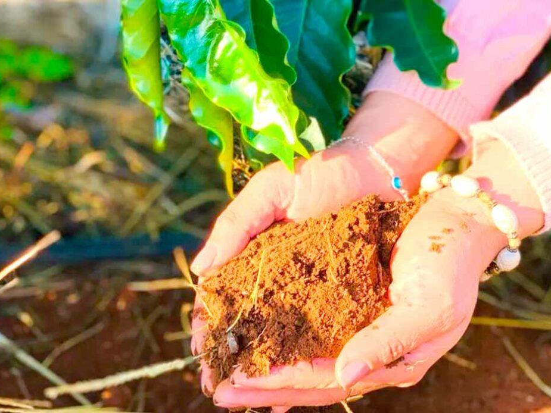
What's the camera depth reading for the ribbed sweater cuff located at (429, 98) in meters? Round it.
0.66m.
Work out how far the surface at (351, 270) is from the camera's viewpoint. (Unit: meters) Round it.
0.56m.
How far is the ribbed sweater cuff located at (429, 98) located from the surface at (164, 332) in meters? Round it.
0.24m.
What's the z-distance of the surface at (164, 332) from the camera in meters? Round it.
0.76m.
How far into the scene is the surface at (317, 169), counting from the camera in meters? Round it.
0.61m.
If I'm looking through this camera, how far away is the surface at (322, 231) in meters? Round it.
0.57m.
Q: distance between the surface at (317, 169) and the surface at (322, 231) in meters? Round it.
0.05m.
